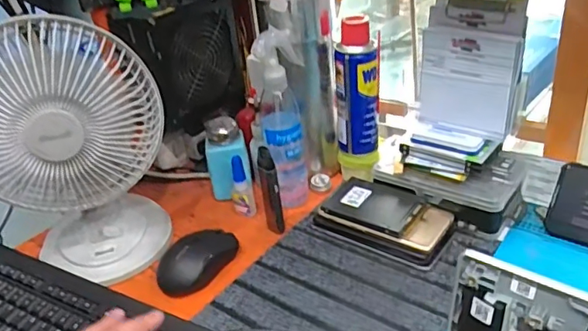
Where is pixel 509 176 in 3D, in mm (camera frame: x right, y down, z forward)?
(234, 12, 570)

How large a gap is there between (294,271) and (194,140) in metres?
0.294

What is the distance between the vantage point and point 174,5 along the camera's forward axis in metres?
0.640

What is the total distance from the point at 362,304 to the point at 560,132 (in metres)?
0.287

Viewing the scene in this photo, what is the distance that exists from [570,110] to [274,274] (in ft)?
1.182

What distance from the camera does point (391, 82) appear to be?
2.884ft

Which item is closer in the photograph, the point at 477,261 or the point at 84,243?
the point at 477,261

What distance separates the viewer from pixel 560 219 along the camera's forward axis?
55.3cm

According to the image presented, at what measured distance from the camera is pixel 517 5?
0.512 metres

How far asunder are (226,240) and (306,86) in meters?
0.213

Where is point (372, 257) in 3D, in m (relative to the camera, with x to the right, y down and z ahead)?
(0.084, 0.099, 0.563)

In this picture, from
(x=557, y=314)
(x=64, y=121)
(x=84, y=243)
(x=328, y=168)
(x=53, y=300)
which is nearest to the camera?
(x=557, y=314)

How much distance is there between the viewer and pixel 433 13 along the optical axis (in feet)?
1.841

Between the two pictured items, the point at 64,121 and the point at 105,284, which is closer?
the point at 64,121

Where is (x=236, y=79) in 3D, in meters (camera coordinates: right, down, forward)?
(-0.082, -0.122, 0.745)

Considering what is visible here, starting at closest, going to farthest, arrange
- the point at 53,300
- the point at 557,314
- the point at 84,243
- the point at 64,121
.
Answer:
the point at 557,314
the point at 64,121
the point at 53,300
the point at 84,243

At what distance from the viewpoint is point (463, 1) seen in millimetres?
537

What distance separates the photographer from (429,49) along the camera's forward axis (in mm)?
564

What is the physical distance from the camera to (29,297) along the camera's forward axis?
545 mm

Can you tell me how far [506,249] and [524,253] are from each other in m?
0.018

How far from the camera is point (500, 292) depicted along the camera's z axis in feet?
0.759

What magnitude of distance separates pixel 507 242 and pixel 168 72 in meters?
0.435
